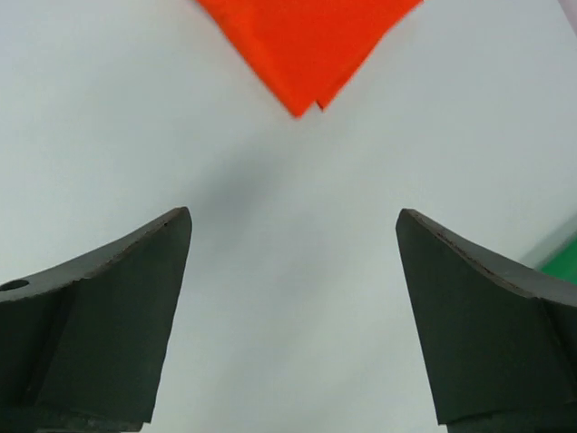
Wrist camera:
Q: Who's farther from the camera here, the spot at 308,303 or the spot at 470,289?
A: The spot at 308,303.
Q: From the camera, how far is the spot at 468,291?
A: 90 mm.
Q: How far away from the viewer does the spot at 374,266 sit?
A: 391 mm.
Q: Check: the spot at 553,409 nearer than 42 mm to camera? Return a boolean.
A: False
